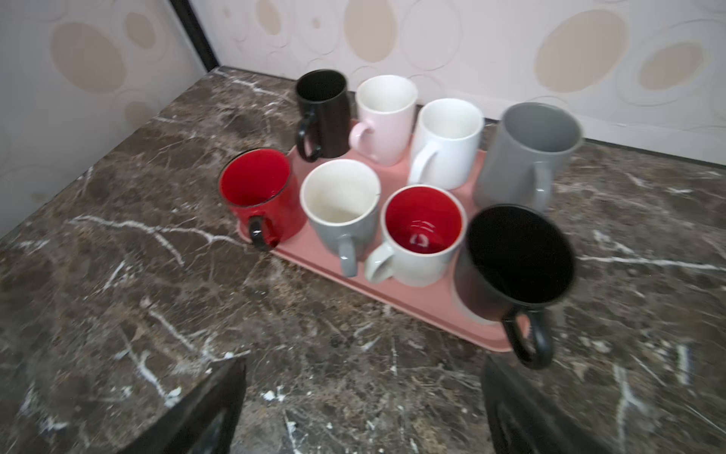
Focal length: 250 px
Operator: Depth reading at the grey-and-white mug located at (339, 205)? Measure in cm. Roughly is fine.
Robot: About 31 cm.
Operator: What depth does the camera see the grey mug located at (530, 154) at? Measure in cm. Roughly is fine.
Robot: About 26 cm.
Operator: What's the front-to-back distance from the wide black mug located at (518, 256) to the red-lined white mug located at (422, 231), relative to the camera? Measure in cm. Roughly is fine.
Robot: About 6 cm.
Operator: Of the spot at pixel (455, 417) and the spot at pixel (396, 100), which one is farther from the camera?
Robot: The spot at pixel (396, 100).
Operator: I want to know how far the pink tray located at (413, 311) is from the camera. Measure in cm. Roughly is fine.
Robot: About 29 cm.
Operator: Could you estimate how far the pink mug located at (386, 118) is from the camera? Measure in cm. Roughly is fine.
Robot: About 32 cm.
